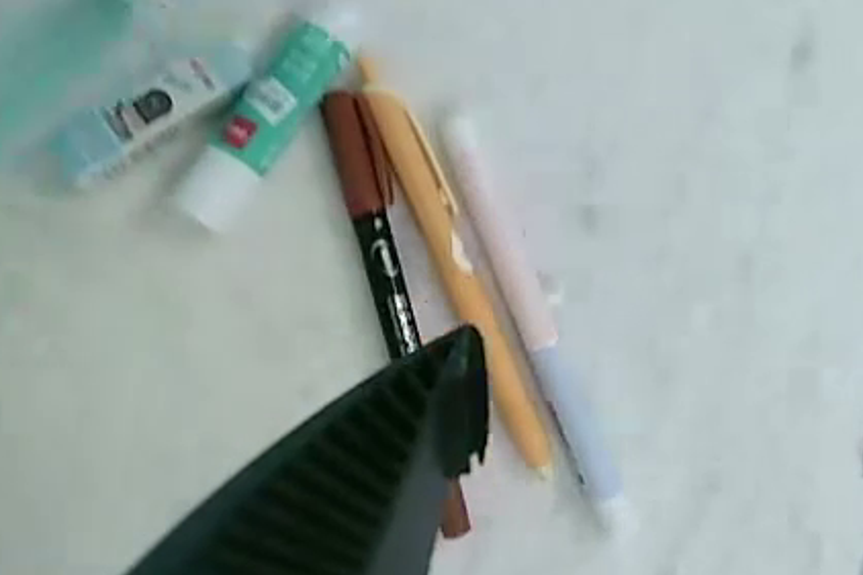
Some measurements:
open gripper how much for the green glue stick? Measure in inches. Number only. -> 0.7
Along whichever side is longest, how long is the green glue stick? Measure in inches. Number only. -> 3.1
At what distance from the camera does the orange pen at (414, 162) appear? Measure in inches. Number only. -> 11.4
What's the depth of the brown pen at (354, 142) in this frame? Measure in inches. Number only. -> 11.2
